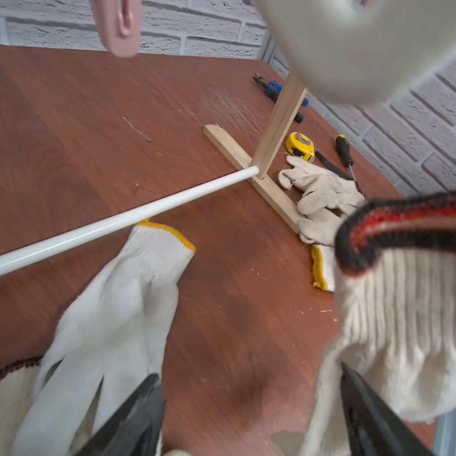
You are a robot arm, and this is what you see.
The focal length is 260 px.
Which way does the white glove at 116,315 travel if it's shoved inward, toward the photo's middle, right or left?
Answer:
Right.
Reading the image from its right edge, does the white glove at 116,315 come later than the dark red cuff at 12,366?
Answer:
No.
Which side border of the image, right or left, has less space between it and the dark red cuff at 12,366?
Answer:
Left.
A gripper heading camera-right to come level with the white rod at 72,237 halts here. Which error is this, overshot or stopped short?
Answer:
Overshot.
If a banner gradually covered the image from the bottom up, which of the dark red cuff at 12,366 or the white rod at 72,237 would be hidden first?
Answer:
The dark red cuff.
